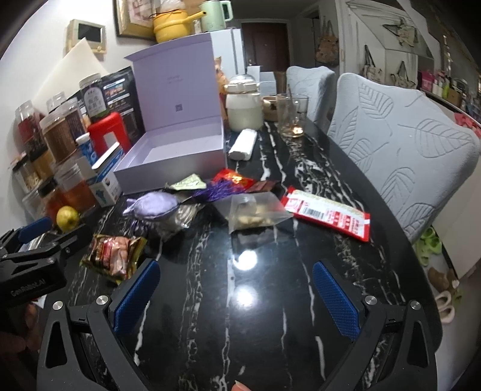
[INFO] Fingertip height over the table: 73 mm
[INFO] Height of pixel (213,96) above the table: 114 mm
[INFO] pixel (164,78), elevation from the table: 196 mm
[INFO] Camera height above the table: 187 mm
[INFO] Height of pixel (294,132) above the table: 15 mm
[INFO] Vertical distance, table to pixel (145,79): 207 mm
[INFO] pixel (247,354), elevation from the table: 0 mm
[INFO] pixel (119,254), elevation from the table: 37 mm
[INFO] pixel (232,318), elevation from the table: 0 mm
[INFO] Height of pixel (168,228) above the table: 15 mm
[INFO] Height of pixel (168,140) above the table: 18 mm
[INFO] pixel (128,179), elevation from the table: 33 mm
